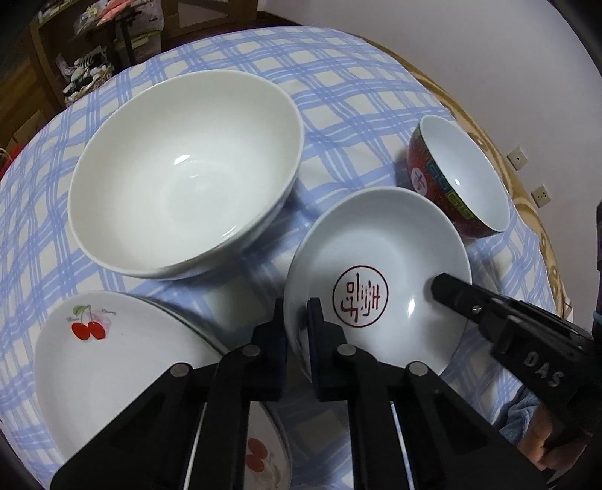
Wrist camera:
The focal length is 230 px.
Which sits in front relative to the camera, pixel (125, 299) or pixel (167, 142)?
=> pixel (125, 299)
Is pixel (158, 160) in front of pixel (332, 362), as seen from the camera?
=> no
Pixel (360, 216): more than 0.06 metres from the lens or not?
=> yes
Estimate the distance between the camera and pixel (225, 235). A rough figure will do.
=> around 0.14 metres
